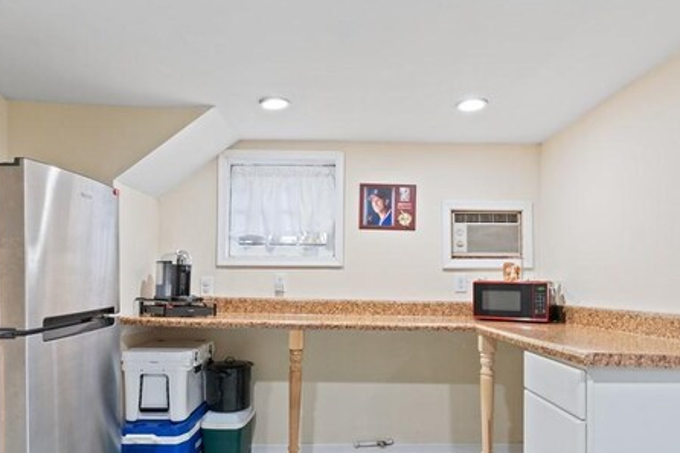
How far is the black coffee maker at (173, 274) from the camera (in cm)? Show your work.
Opposite edges: (177, 251), (177, 298)
True size ~ 27.5 cm
Size in pixels = 298 - 251 = 47 px
Focal length ~ 480 px
Distance = focal length * true size / size in pixels = 480 * 27.5 / 47 = 280.9 cm
